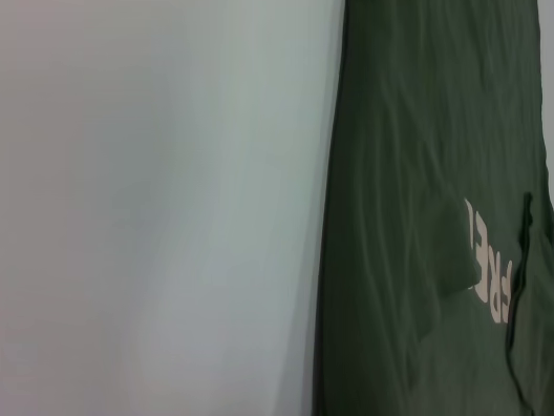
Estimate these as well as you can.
front-most of the spot at pixel (137, 244), the spot at pixel (408, 60) = the spot at pixel (137, 244)
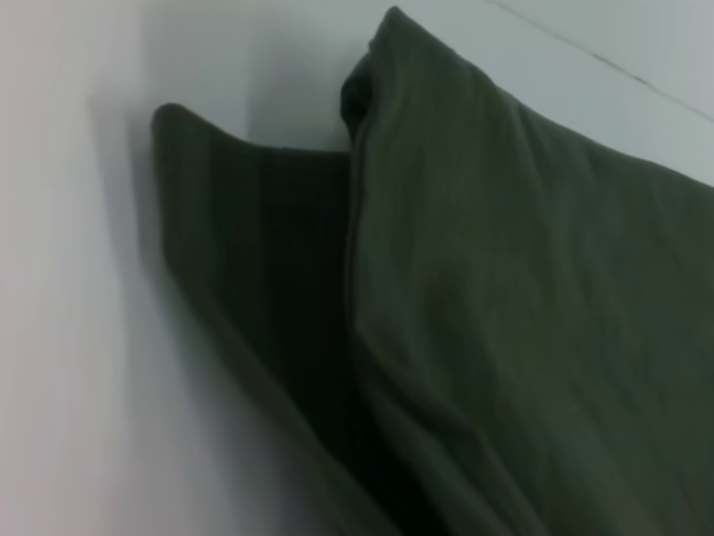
front-most of the spot at pixel (303, 102), the spot at pixel (169, 108) = the spot at pixel (169, 108)
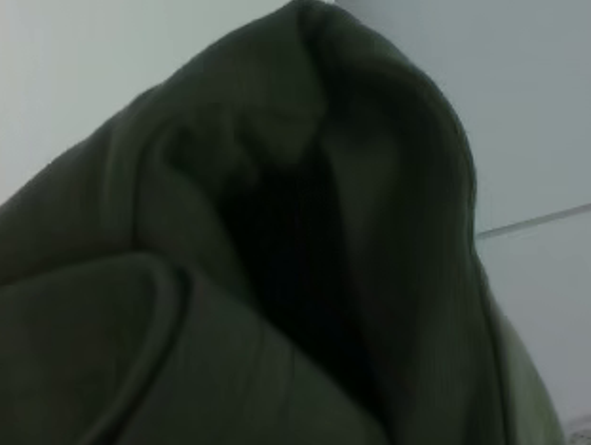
front-most of the spot at pixel (561, 215), the spot at pixel (141, 23) = the spot at pixel (141, 23)
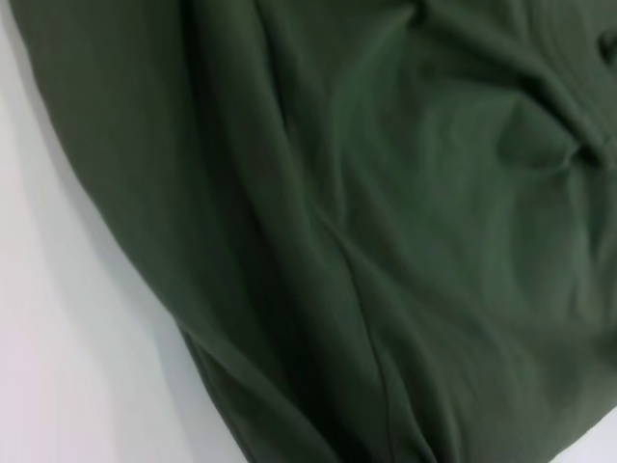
front-most of the spot at pixel (104, 320), the spot at pixel (582, 300) = the spot at pixel (104, 320)
